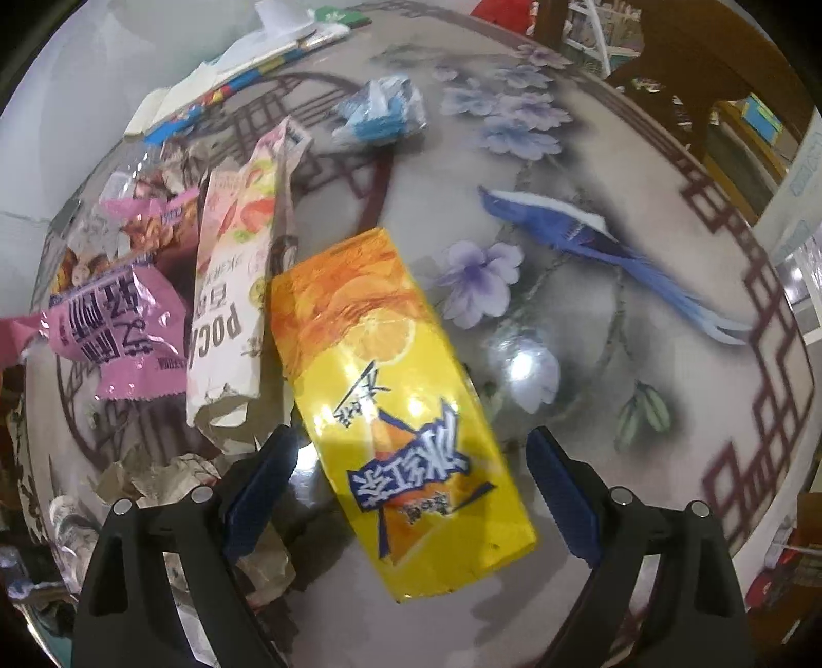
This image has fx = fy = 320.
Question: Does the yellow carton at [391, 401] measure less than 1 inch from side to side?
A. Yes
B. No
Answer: B

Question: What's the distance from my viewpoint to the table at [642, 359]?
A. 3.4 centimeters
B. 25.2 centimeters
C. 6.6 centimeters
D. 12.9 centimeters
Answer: D

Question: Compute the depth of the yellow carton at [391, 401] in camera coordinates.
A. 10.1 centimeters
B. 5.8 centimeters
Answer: A

